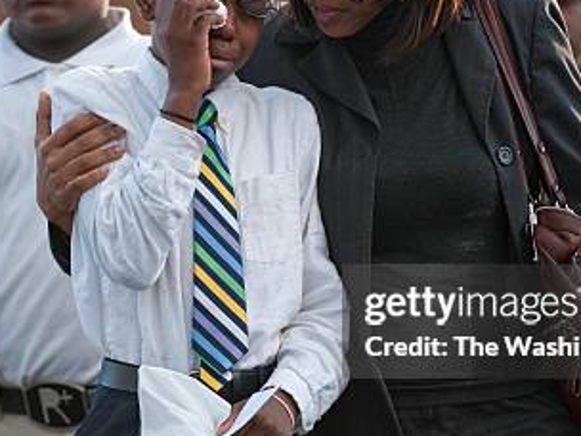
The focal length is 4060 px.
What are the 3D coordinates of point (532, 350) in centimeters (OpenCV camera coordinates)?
(46, 25, 775)

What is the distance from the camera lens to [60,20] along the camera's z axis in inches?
397

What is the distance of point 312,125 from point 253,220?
0.38 m

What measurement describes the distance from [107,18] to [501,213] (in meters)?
2.84

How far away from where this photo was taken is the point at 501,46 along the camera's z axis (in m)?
7.88

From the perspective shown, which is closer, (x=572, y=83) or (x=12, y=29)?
(x=572, y=83)

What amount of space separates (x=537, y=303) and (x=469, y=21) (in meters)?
0.59

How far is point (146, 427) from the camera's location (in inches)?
278

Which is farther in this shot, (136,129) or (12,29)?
(12,29)

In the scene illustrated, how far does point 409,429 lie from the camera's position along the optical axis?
7592 mm

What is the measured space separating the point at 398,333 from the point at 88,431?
621 mm

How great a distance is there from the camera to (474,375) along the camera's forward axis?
7652mm

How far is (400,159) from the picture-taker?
7624 mm

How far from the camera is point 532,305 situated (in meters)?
7.71

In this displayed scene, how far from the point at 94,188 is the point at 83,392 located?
257 cm

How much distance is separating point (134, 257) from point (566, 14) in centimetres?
525

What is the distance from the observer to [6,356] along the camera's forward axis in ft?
32.5

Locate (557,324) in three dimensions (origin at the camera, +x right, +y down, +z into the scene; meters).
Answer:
(0.50, 0.20, 7.67)

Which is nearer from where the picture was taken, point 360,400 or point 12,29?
point 360,400

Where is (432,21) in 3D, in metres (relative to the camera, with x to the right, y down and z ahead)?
(0.27, -0.37, 7.74)

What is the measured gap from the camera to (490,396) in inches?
301
